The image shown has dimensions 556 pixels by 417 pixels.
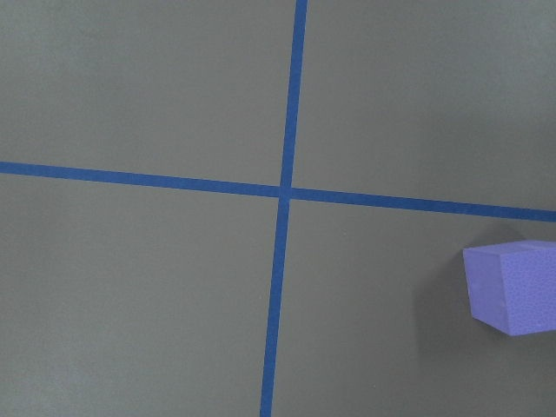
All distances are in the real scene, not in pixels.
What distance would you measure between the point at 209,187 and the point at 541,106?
30.2 centimetres

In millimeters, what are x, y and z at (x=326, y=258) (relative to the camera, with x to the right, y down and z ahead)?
(42, 42, 353)

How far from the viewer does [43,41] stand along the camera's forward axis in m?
0.349

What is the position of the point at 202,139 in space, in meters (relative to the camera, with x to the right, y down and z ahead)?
(-0.065, -0.062, 0.351)

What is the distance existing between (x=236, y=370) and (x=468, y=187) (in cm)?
25.9

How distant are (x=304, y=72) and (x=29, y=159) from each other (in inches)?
9.84

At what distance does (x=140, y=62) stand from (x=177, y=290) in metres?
0.201

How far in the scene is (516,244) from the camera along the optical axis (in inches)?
13.27

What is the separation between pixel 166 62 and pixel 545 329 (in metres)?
0.369

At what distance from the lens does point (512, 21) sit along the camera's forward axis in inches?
14.00

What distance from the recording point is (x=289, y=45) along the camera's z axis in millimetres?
352

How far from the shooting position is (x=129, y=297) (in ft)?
1.147

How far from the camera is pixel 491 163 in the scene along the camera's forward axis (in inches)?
13.99

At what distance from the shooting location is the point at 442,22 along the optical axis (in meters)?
0.355

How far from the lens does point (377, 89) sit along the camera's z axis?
35.4 centimetres

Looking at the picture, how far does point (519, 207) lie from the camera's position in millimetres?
356

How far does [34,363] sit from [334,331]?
0.262 metres

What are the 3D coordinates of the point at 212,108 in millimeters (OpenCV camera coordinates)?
(-57, -89, 351)
